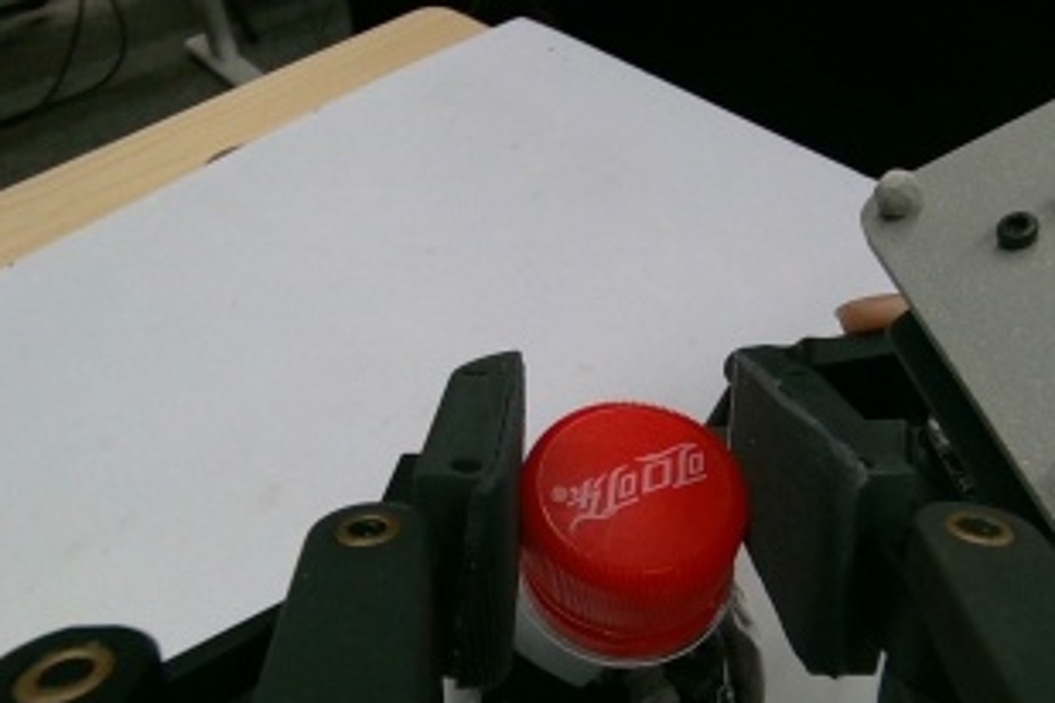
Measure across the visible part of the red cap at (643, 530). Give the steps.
Real size: about 2.8 cm
Opposite edges: (524, 530), (742, 530)
Size in the image = 742 - 524 = 218 px
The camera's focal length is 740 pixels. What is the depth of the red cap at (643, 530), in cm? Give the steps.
Distance = focal length * real size / size in the image = 740 * 2.8 / 218 = 9.5 cm
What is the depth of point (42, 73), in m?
1.47
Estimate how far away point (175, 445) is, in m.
0.32
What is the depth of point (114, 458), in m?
0.32
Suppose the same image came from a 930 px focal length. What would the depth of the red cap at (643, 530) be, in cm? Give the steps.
Distance = focal length * real size / size in the image = 930 * 2.8 / 218 = 11.9 cm
